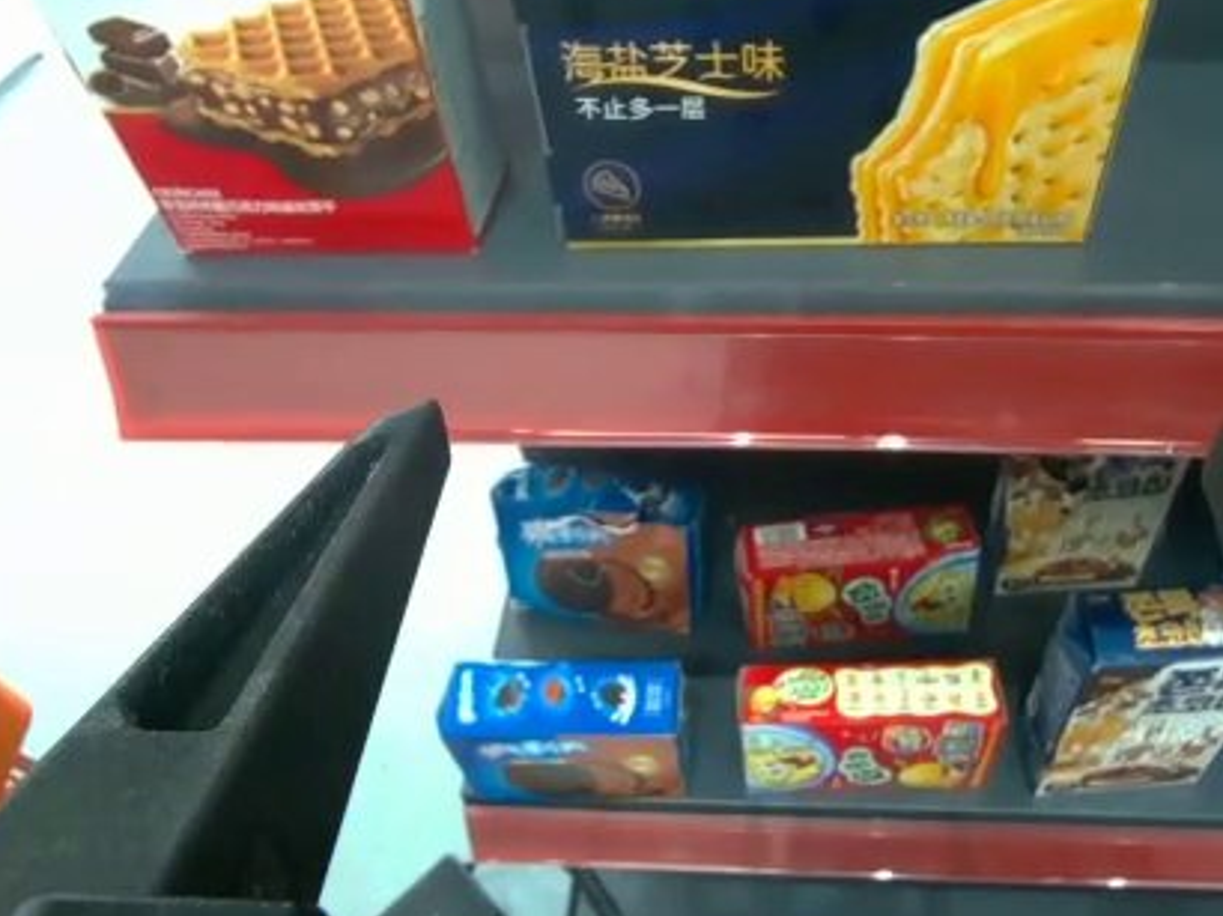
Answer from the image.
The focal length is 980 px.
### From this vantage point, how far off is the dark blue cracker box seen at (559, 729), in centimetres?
50.4 centimetres

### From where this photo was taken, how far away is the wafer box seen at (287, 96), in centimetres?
24.7 centimetres

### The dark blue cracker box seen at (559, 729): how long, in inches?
4.9 inches

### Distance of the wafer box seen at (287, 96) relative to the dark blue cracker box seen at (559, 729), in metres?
0.339 metres

